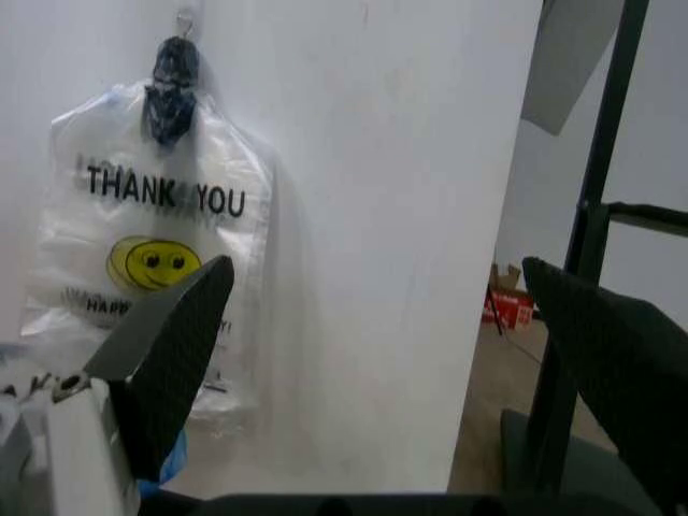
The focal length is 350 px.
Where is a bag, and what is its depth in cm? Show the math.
Position in the image: (140, 210)
Opposite edges: (39, 230), (263, 262)
Size in the image = √((263 − 39)² + (262 − 230)²) = 226 px
Real size ≈ 32.8 cm
Distance = focal length × real size ÷ size in the image = 350 × 32.8 ÷ 226 = 50.8 cm
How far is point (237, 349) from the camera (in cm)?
52.0
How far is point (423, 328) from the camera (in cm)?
56.3
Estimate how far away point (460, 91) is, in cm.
51.9
